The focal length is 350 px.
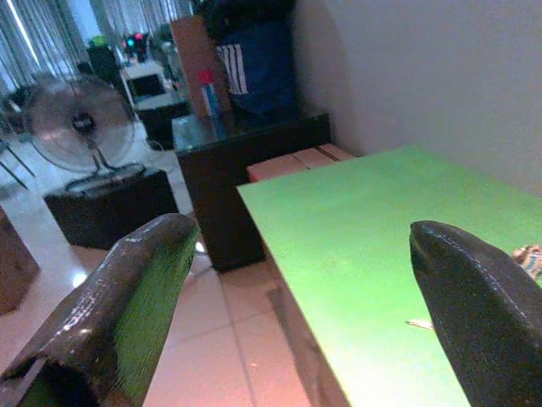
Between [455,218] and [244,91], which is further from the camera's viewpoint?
[244,91]

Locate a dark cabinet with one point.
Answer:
(246, 152)

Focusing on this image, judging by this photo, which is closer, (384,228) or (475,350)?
(475,350)

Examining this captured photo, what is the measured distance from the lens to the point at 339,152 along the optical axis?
108.5cm

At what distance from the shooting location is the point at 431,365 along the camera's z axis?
0.345 meters

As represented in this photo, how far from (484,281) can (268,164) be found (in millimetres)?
1028

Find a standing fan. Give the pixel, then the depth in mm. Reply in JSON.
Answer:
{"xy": [81, 126], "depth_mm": 1415}

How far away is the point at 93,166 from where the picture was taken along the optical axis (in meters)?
1.526

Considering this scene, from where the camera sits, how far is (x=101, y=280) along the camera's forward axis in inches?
2.62

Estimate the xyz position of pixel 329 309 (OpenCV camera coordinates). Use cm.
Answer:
(6.6, 12.6, 42.1)

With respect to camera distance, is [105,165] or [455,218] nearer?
[455,218]

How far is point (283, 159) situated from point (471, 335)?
3.425ft

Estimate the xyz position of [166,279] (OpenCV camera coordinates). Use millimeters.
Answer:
(-26, 18, 82)

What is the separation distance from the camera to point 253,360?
969 mm

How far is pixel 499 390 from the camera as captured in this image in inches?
2.58

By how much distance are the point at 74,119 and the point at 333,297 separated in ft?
4.545

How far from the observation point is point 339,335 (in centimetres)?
38.7

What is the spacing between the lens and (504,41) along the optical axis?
21.43 inches

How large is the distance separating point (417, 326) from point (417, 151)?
51.9 centimetres
